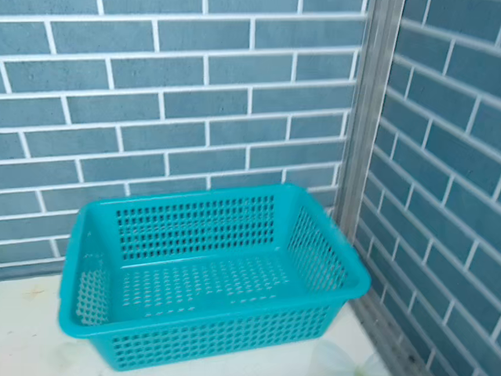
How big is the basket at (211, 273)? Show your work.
Actual size ~ 35.1 cm
Edges: (60, 290), (360, 262)
Size in the image = sqrt((360 - 60)**2 + (290 - 262)**2) = 301 px
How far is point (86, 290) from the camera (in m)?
0.477
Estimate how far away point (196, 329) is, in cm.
44.1
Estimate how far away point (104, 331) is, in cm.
38.9
